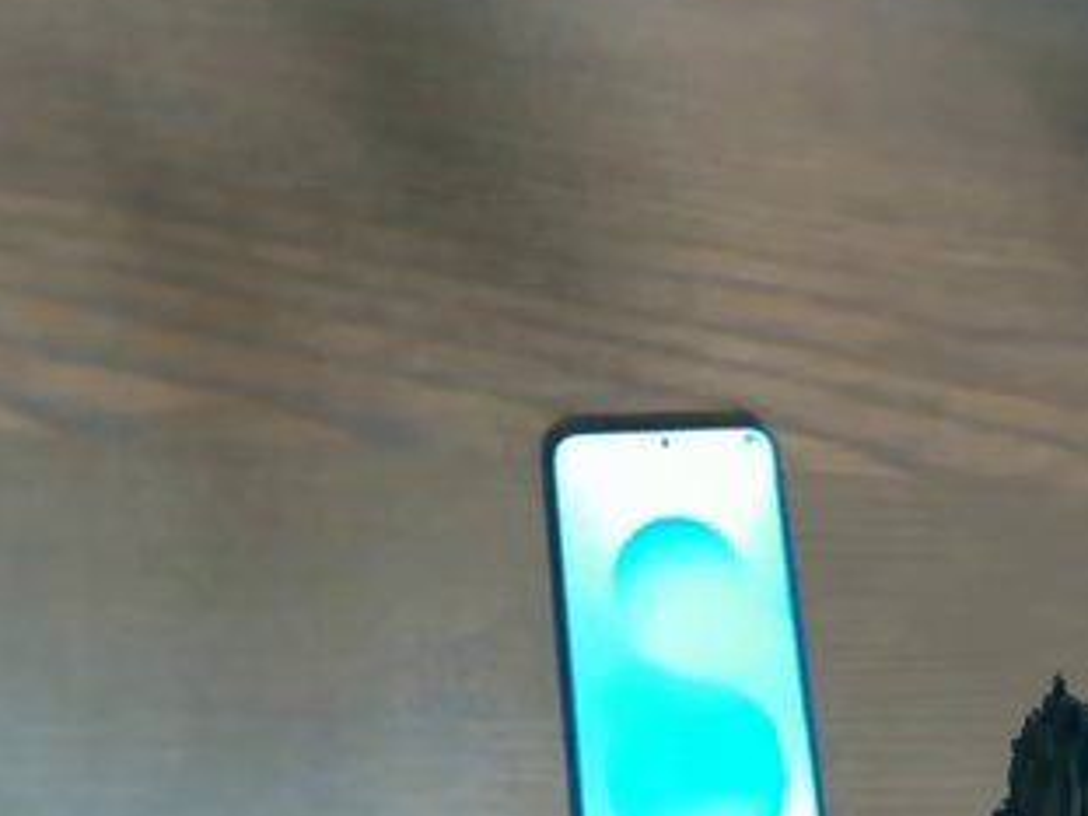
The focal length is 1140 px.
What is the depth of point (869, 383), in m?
0.385
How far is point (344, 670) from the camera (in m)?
0.319
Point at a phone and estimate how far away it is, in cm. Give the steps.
Pixel: (694, 786)
Opposite edges: (566, 706), (806, 686)
Span in pixels = √((806 − 566)² + (706 − 686)²) = 241 px
True span ≈ 7.5 cm
Distance from the camera = focal length × true span ÷ span in pixels = 1140 × 7.5 ÷ 241 = 35.5 cm
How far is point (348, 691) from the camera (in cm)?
31.7
